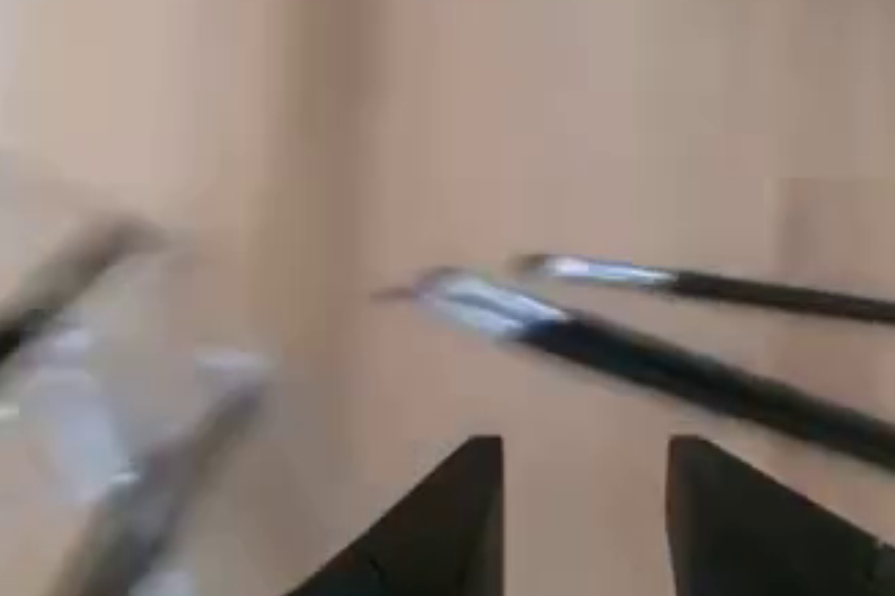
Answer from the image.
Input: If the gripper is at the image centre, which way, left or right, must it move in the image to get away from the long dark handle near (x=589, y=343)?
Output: left
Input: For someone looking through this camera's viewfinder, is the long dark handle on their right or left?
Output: right
